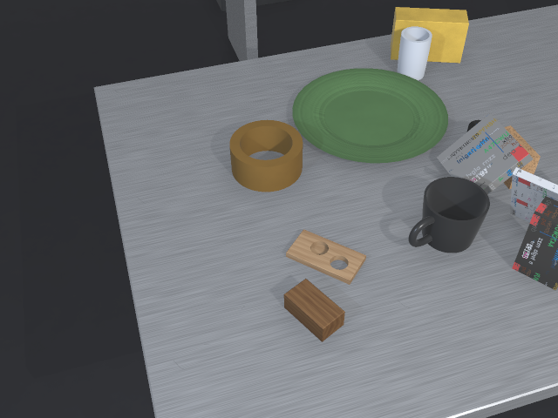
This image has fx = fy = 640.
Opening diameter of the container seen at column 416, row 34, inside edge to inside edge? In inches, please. about 1.7 in
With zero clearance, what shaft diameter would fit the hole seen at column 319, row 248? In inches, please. about 0.9 in
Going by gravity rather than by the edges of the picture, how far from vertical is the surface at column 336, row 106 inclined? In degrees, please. about 90 deg
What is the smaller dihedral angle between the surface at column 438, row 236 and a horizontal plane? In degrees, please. about 83 deg
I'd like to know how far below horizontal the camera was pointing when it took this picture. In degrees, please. about 46 deg
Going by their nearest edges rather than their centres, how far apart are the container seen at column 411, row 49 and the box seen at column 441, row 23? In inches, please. about 0.6 in
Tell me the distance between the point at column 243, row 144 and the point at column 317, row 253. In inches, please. about 8.5 in
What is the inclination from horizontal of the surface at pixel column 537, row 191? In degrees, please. about 62 deg
